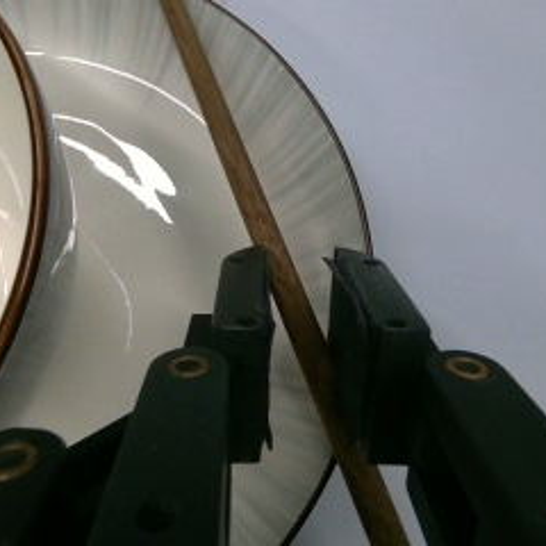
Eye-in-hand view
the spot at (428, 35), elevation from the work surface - 0cm.
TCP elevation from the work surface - 3cm.
